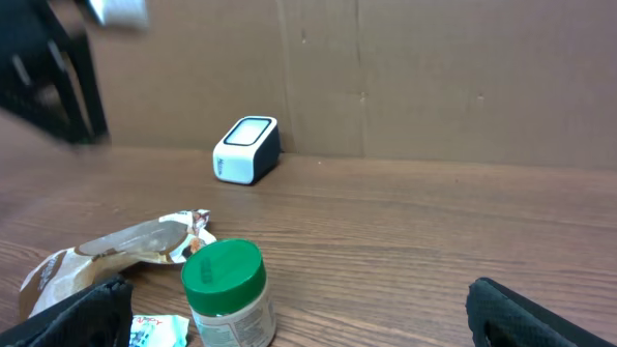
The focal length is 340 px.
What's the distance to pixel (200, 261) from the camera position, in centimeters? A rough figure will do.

28 centimeters or so.

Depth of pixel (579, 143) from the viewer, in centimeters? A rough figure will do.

Somewhere near 51 centimeters.

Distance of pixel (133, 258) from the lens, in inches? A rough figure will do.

The depth is 14 inches.

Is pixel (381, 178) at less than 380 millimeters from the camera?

No.

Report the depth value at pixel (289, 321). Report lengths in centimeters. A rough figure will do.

Roughly 32 centimeters.

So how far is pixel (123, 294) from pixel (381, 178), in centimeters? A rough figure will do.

Straight line: 50 centimeters.

